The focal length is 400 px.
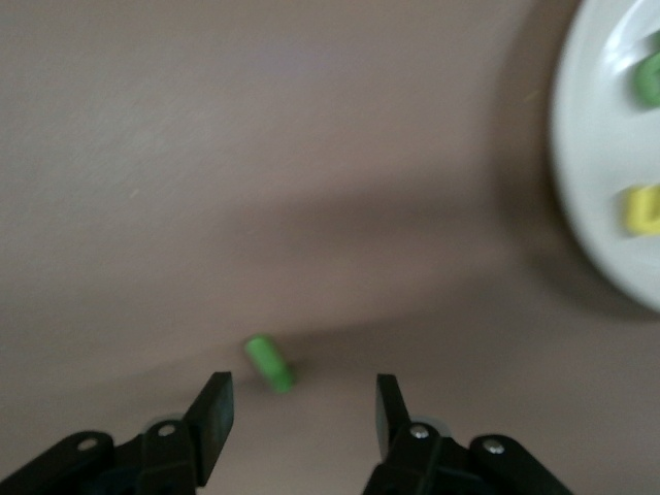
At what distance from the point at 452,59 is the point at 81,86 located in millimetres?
168

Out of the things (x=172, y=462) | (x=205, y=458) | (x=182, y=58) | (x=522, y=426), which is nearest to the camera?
(x=172, y=462)

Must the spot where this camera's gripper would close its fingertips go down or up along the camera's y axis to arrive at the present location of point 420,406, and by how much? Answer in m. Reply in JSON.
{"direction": "down", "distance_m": 0.026}

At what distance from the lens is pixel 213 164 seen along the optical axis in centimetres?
18.6

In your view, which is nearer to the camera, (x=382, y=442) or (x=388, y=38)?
(x=382, y=442)

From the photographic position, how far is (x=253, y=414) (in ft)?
0.695

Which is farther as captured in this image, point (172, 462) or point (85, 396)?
point (85, 396)

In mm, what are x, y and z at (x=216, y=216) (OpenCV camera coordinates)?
(-56, -16, 191)

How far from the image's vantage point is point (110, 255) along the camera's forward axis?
7.55 inches

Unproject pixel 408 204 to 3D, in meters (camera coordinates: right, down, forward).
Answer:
(0.037, -0.022, 0.194)

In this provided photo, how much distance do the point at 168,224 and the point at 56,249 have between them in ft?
0.182

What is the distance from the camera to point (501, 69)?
0.604ft

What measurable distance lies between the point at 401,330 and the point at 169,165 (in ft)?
0.458

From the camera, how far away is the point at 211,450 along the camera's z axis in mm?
132

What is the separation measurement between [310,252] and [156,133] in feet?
0.296

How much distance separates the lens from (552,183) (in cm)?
19.5

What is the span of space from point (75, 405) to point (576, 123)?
0.285 metres

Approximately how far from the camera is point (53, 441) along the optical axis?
209 millimetres

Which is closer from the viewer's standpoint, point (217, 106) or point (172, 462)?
point (172, 462)

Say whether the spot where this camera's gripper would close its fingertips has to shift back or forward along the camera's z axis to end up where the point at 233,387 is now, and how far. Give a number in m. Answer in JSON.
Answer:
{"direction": "forward", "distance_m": 0.044}

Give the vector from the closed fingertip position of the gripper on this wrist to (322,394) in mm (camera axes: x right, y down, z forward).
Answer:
(5, 17, 48)

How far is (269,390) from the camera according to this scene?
0.210 metres

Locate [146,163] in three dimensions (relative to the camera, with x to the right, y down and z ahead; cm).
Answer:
(-8.6, -4.0, 18.5)

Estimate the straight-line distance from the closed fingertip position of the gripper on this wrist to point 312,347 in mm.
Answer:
43

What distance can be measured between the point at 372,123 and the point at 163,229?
0.111m

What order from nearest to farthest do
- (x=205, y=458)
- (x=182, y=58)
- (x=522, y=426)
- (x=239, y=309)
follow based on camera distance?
(x=205, y=458) → (x=182, y=58) → (x=239, y=309) → (x=522, y=426)

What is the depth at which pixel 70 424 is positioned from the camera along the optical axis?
208mm
